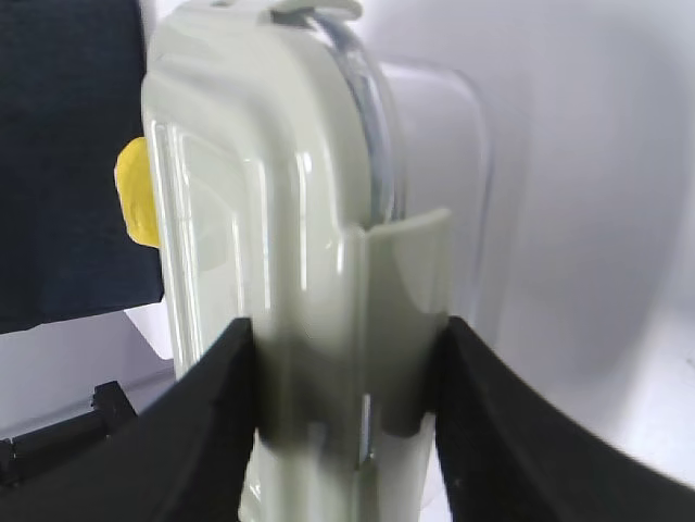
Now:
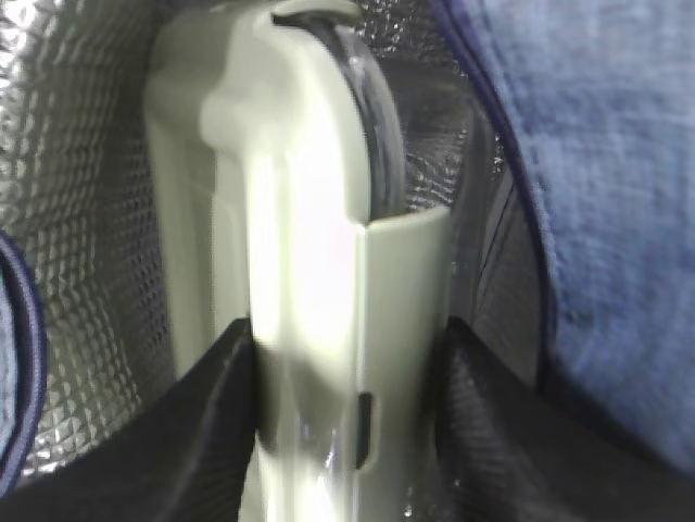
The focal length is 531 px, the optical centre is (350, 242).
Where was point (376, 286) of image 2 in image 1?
moved
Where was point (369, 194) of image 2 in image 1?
moved
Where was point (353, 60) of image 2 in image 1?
moved
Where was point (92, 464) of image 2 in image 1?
on the gripper
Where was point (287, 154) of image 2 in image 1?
moved
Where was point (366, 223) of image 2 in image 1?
moved
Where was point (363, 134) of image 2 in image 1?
moved
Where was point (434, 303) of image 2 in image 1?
moved
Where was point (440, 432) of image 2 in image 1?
on the gripper
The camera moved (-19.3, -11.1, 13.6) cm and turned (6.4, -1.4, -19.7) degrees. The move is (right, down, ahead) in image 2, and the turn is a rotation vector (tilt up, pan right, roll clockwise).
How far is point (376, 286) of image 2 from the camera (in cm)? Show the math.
Same point in image 1: it moved, so can't triangulate
Estimated depth: about 8.8 cm
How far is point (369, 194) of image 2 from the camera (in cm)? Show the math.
Same point in image 1: it moved, so can't triangulate
Estimated depth: about 8.3 cm
